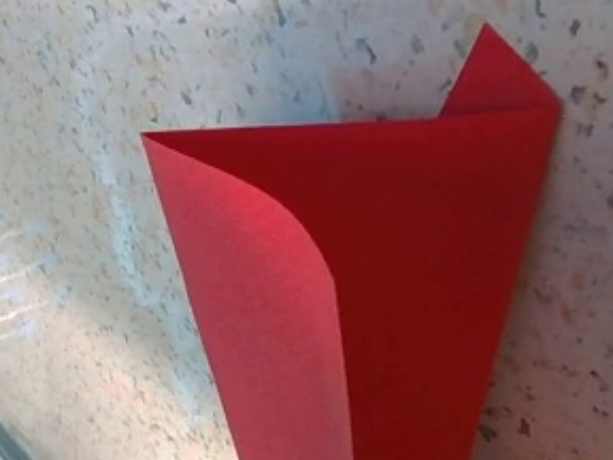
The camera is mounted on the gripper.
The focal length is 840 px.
range to the point at (154, 360) (centimetres):
26.6
range to the point at (565, 250) (centimetres):
10.9
range to the point at (477, 71) (centimetres):
11.0
range to the point at (41, 77) (centimetres):
25.0
range to the point at (590, 156) (centimetres):
10.0
range to the point at (126, 141) (centimetres):
21.6
